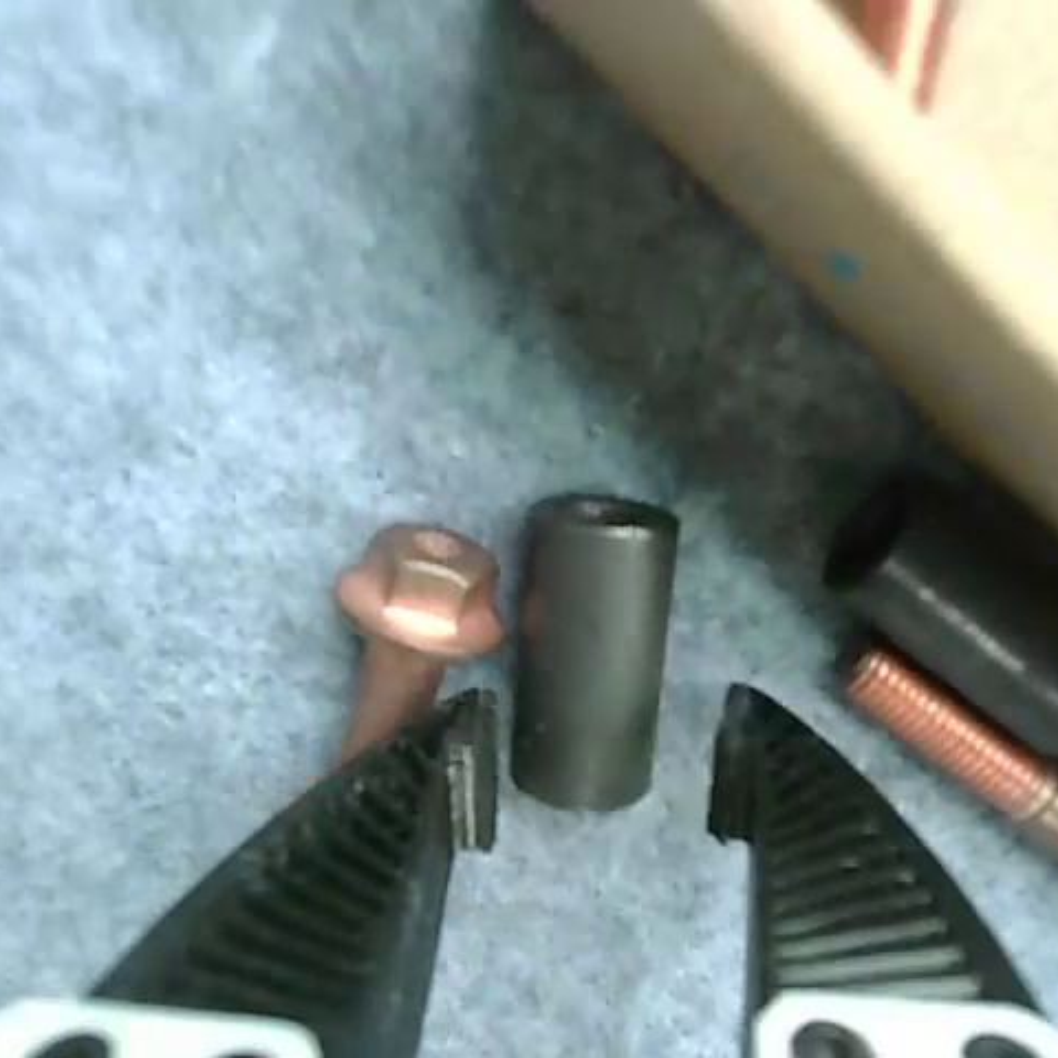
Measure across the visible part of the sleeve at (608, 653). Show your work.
Actual size: about 1.8 cm
Edges: (513, 645), (665, 659)
Size in pixels = sqrt((665 - 513)^2 + (659 - 645)^2) = 153 px
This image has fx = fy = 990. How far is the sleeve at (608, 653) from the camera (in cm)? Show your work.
Distance from the camera = focal length * actual size / size in pixels = 990 * 1.8 / 153 = 11.6 cm
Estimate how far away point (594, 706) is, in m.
0.112
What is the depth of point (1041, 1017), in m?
0.078
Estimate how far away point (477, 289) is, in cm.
11.4
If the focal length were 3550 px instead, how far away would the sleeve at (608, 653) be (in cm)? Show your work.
Distance from the camera = focal length * actual size / size in pixels = 3550 * 1.8 / 153 = 41.8 cm
